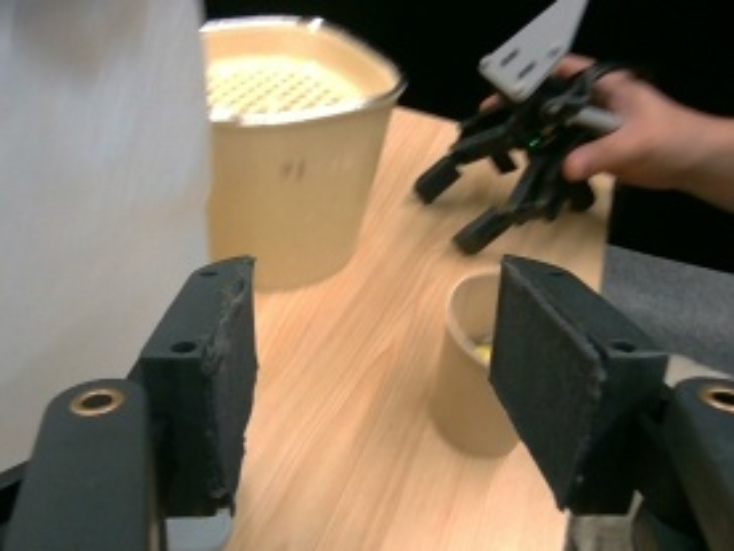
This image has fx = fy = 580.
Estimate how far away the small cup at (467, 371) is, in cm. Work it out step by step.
Physical size: about 9.2 cm
Edge pixels: (458, 285), (477, 453)
Size in the image = sqrt((477 - 458)^2 + (453 - 285)^2) = 169 px
Distance = focal length * physical size / size in the image = 580 * 9.2 / 169 = 31.6 cm
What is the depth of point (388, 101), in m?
0.337
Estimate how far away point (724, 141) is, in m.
0.402
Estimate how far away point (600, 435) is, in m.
0.079
